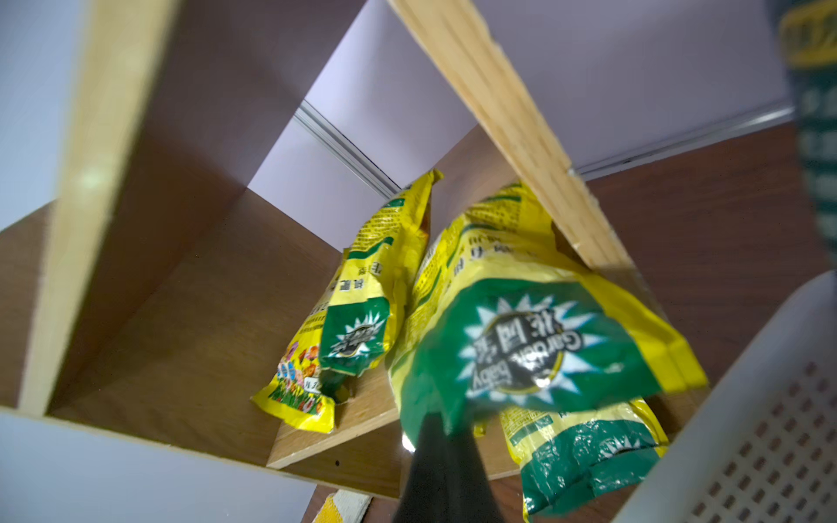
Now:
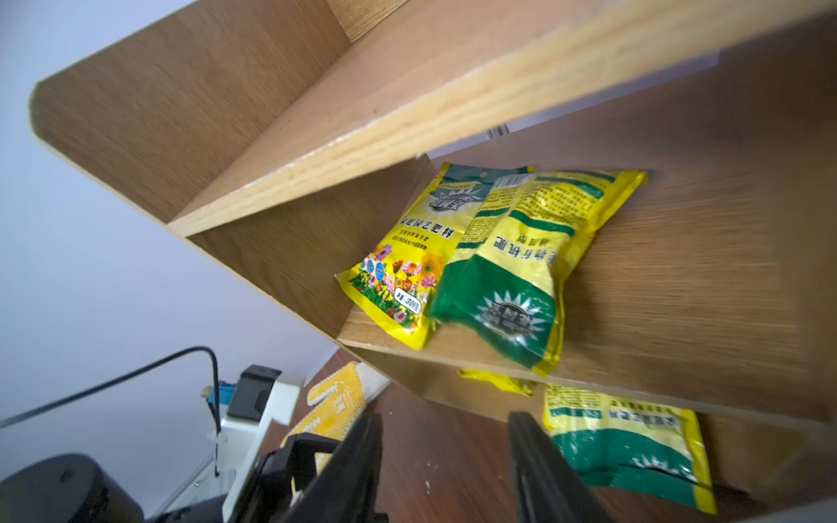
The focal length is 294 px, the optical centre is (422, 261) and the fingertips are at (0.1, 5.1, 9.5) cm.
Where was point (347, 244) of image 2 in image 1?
[260, 359]
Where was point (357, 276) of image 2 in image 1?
[277, 388]
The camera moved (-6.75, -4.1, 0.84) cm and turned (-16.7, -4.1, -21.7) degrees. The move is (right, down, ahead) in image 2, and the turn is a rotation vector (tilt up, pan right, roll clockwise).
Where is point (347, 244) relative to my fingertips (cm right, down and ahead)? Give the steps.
Same point in image 1: (260, 359)
Lens distortion: small
Corrected for the turn = (260, 359) rotated by (16.7, 4.1, 21.7) degrees = (282, 212)
Parallax in x = 282 - 347 = -65 px
Pixels from centre = 282 - 422 = -140 px
Depth = (focal length * move right - pixels from centre * move ahead) / parallax = (294 * (-6.75) - (-140) * 0.84) / (-65) = (-1984.5 - (-117.6)) / (-65) = -1866.9 / (-65) = 28.7 cm
Right of the camera = (x - centre x) * depth / focal length = (347 - 422) * 28.7 / 294 = -7.3 cm
Down from the camera = (y - centre y) * depth / focal length = (244 - 261) * 28.7 / 294 = -1.7 cm
Offset = (right, down, depth) - fingertips = (-7.3, -1.7, 28.7) - (0.1, 5.1, 9.5) = (-7.4, -6.8, 19.2) cm
Between the fingers? no
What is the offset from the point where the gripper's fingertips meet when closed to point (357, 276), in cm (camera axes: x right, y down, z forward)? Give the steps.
Same point in image 1: (277, 388)
Lens distortion: small
Corrected for the turn = (277, 388) rotated by (16.7, 4.1, 21.7) degrees = (291, 243)
Parallax in x = 291 - 357 = -66 px
Pixels from centre = 291 - 422 = -131 px
Depth = (focal length * move right - pixels from centre * move ahead) / parallax = (294 * (-6.75) - (-131) * 0.84) / (-66) = (-1984.5 - (-110.04)) / (-66) = -1874.46 / (-66) = 28.4 cm
Right of the camera = (x - centre x) * depth / focal length = (357 - 422) * 28.4 / 294 = -6.3 cm
Down from the camera = (y - centre y) * depth / focal length = (276 - 261) * 28.4 / 294 = 1.4 cm
Offset = (right, down, depth) - fingertips = (-6.3, 1.4, 28.4) - (0.1, 5.1, 9.5) = (-6.4, -3.7, 18.9) cm
Between the fingers? no
